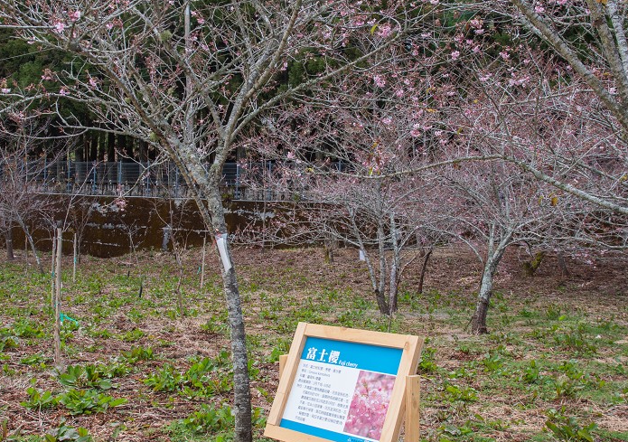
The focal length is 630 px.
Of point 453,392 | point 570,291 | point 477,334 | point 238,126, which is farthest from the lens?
point 570,291

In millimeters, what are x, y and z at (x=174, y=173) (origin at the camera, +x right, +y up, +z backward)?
(-4120, 1392, -18384)

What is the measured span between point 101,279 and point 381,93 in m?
6.98

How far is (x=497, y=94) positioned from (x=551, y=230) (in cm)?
282

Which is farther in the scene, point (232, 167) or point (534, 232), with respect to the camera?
point (232, 167)

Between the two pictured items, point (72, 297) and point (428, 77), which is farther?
point (72, 297)

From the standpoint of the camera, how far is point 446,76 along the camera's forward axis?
9478 millimetres

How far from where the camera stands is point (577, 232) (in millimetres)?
7395

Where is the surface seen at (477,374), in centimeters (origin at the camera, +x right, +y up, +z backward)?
(148, -139, -589)

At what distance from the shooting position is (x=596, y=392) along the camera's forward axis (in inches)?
213

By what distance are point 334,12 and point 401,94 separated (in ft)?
12.4

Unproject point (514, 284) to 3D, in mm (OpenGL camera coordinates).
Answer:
(4119, -1292, -13284)

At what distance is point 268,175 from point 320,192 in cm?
441

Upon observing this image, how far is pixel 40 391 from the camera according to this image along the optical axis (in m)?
4.90

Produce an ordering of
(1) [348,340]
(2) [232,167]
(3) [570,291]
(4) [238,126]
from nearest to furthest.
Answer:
1. (1) [348,340]
2. (4) [238,126]
3. (3) [570,291]
4. (2) [232,167]

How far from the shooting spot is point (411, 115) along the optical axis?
27.0 feet

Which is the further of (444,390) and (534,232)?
(534,232)

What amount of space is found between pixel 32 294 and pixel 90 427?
7280 mm

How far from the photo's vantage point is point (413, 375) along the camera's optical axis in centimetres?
269

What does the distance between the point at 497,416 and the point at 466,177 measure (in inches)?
199

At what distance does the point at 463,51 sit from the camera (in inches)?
402

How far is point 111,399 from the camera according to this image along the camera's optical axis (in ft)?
15.1

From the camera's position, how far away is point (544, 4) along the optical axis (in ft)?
20.8
